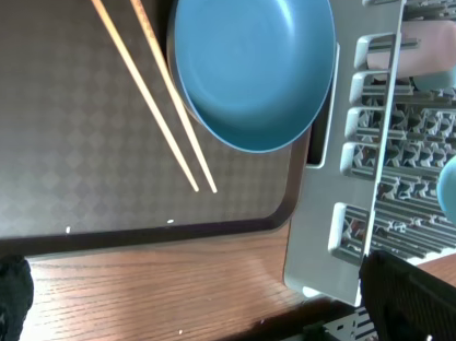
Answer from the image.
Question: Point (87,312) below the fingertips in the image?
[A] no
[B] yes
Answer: [B]

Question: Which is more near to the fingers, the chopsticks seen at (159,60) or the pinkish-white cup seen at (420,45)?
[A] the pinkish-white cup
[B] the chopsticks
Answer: [B]

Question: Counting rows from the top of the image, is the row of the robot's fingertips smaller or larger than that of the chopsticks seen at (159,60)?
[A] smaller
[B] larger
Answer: [B]

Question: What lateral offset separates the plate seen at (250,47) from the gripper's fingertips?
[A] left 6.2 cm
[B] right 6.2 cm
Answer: [B]

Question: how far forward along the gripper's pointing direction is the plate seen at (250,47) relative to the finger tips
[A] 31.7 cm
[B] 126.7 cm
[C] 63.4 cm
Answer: [A]

